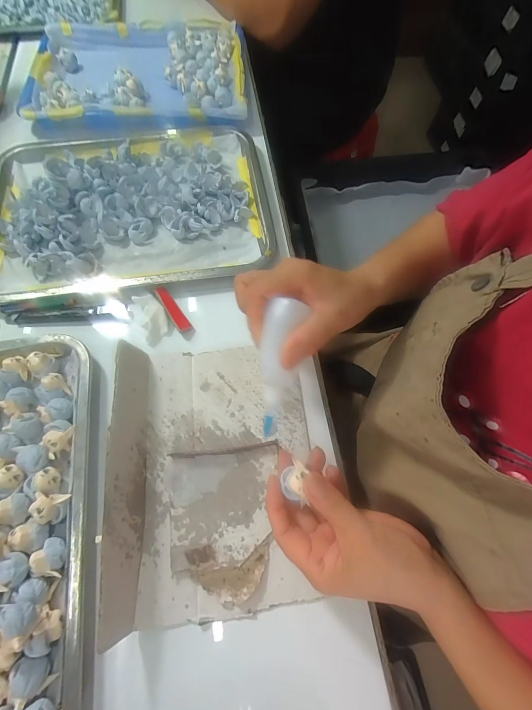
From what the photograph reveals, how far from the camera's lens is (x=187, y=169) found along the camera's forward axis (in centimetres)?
45.6

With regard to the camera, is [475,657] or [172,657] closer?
[475,657]

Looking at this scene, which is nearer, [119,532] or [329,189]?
[119,532]

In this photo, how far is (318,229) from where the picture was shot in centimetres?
77.5

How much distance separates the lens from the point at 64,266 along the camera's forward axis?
1.271ft

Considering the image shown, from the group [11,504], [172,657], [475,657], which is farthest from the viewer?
[11,504]

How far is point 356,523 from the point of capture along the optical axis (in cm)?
22.4

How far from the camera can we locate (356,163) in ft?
2.421

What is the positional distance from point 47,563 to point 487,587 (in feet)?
1.032

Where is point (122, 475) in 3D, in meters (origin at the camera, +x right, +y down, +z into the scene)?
(-0.118, 0.099, 0.271)

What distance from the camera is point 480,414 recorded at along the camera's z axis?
22.3cm

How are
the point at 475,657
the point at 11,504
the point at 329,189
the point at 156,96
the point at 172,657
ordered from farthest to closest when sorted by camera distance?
1. the point at 329,189
2. the point at 156,96
3. the point at 11,504
4. the point at 172,657
5. the point at 475,657

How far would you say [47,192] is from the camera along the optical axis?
39.3 centimetres

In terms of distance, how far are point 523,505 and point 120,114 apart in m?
0.645

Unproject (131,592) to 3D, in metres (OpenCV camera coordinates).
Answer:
(-0.105, 0.184, 0.255)

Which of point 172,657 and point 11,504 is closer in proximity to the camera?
point 172,657

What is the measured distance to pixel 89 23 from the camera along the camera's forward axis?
1.929 feet

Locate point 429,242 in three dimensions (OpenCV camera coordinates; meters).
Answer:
(0.168, -0.116, 0.339)

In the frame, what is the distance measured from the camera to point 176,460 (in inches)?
12.00

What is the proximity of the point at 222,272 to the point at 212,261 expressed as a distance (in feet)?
0.125

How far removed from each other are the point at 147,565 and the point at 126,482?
0.071 meters

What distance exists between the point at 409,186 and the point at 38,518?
3.005 ft

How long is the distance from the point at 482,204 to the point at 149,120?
18.47 inches
